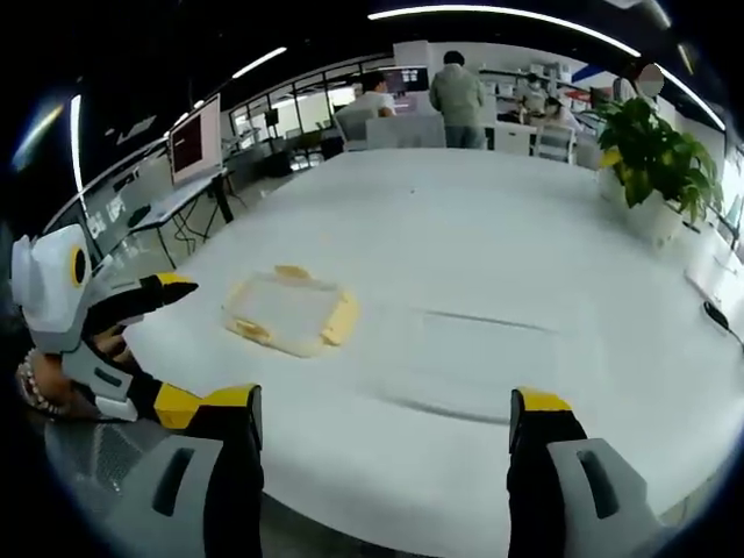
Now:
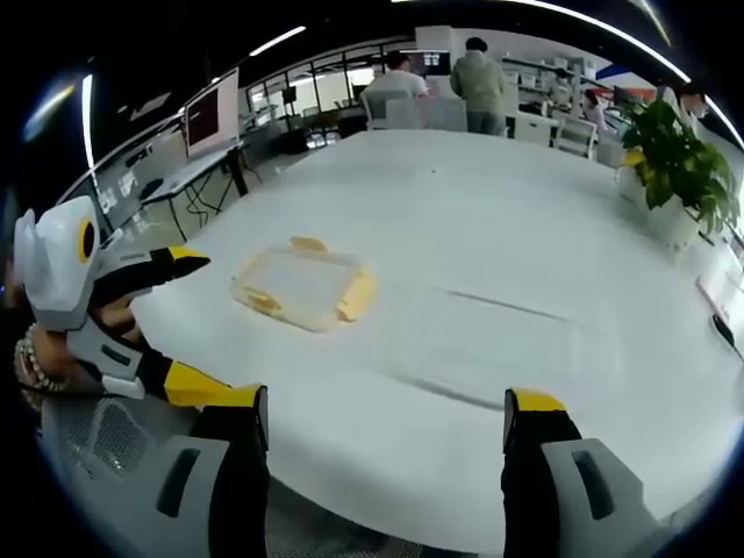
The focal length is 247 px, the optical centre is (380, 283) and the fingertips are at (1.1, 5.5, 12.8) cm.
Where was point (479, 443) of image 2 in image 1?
[472, 456]
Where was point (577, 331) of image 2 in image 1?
[559, 340]
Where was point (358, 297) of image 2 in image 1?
[342, 323]
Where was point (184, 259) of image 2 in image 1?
[172, 285]
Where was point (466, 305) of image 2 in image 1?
[447, 323]
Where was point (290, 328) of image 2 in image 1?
[278, 354]
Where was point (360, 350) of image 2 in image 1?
[347, 373]
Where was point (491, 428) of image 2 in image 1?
[482, 441]
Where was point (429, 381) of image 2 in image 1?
[416, 400]
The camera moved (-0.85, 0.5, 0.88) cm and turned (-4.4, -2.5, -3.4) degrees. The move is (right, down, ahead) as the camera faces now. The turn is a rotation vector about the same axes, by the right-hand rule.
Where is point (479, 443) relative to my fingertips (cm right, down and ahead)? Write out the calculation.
Match in image 1: (472, 456)
Lens distortion: too large to triangulate
Depth by eye: about 14.7 cm
Right of the camera: about 7.4 cm
Down from the camera: about 12.1 cm
Offset = (right, down, depth) - fingertips = (7.4, 12.1, 14.7) - (1.1, 5.5, 12.8) = (6.3, 6.6, 1.9) cm
Between the fingers? no
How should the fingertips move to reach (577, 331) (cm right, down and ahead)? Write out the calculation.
Match in image 1: (559, 340)
Lens distortion: too large to triangulate
Depth by eye: about 19.7 cm
Right of the camera: about 20.8 cm
Down from the camera: about 5.1 cm
Offset = (right, down, depth) - fingertips = (20.8, 5.1, 19.7) - (1.1, 5.5, 12.8) = (19.7, -0.4, 6.9) cm
Between the fingers? no
